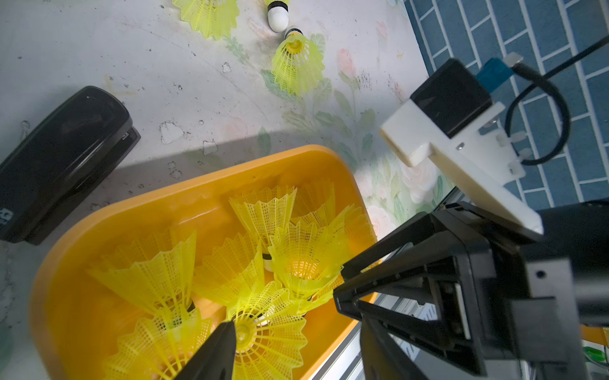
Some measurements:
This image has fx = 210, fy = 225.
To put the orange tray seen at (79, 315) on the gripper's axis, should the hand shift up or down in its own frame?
Down.

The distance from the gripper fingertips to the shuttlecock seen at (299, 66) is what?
304 mm.

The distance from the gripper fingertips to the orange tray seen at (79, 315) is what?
133 mm.

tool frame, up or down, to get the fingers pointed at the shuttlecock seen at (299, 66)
Up.

